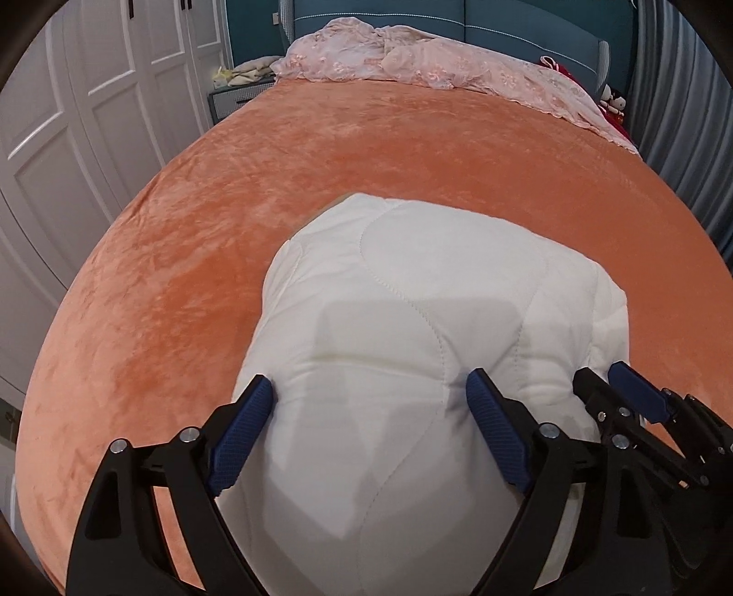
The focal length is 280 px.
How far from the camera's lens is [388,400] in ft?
0.34

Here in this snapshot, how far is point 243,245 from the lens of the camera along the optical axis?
0.28m

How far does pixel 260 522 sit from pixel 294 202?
323 millimetres

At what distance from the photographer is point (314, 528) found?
0.07 m

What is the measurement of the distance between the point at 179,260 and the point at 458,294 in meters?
0.29

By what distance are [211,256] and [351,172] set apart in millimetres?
223

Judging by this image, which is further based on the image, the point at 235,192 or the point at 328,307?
the point at 235,192

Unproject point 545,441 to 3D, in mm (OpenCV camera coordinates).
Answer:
(51, 41, 61)

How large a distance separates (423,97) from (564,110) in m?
0.74

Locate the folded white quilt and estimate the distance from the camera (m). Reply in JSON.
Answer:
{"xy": [412, 321], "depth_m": 0.120}

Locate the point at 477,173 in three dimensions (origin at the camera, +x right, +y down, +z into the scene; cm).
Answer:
(17.2, -19.3, 38.3)

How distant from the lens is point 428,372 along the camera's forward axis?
109mm

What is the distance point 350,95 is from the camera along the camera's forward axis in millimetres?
684

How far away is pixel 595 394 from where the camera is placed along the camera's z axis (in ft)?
0.34

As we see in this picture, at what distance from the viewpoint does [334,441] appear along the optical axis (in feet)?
0.31

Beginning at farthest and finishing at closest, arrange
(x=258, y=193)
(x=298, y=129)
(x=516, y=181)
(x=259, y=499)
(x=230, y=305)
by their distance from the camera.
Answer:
(x=298, y=129) > (x=516, y=181) > (x=258, y=193) > (x=230, y=305) > (x=259, y=499)

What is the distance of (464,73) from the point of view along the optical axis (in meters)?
0.80

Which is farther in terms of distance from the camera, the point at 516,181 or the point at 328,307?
the point at 516,181
